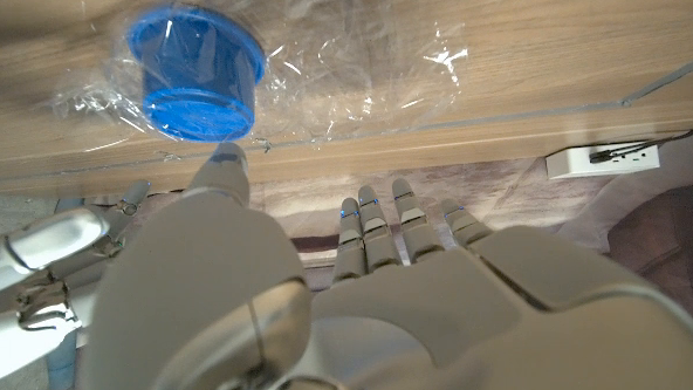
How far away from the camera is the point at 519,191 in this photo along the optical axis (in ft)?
1.863

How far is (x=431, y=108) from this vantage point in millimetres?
298

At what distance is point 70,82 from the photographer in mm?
205

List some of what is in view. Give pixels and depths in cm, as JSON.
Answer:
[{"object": "cellophane", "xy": [356, 70], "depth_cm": 21.7}, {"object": "power strip", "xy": [603, 159], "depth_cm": 48.0}, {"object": "bowl", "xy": [198, 74], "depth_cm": 14.8}]

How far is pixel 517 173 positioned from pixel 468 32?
489mm

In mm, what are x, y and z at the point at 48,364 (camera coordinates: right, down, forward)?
(-850, 445, 705)

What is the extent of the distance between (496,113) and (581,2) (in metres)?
0.164

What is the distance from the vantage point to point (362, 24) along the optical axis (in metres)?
0.168

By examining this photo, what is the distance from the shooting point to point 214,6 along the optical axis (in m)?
0.147

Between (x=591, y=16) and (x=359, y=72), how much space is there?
155 millimetres

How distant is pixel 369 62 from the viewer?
0.680ft

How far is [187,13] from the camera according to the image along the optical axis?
146 mm

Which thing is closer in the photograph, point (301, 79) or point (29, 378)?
point (301, 79)

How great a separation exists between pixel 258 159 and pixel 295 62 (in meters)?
0.294

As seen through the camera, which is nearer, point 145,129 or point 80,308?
point 80,308

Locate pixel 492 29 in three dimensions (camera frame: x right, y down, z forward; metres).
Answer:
(0.098, -0.102, 0.182)

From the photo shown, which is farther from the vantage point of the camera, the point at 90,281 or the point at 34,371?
the point at 34,371

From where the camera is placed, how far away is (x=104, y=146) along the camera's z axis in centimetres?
35.0
